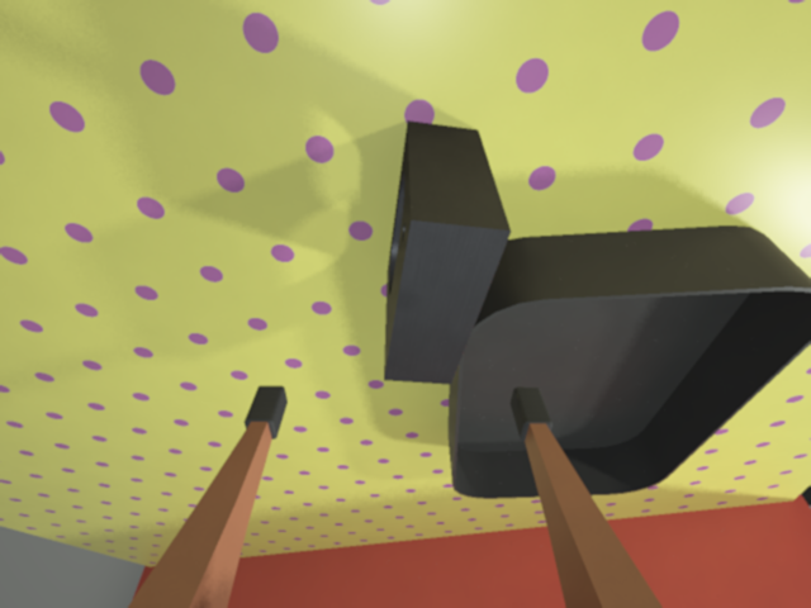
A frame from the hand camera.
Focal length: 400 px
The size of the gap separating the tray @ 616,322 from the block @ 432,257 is 0.8 cm.
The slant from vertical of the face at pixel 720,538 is 0°.
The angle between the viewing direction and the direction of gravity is 46°.
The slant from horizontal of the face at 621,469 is 90°.
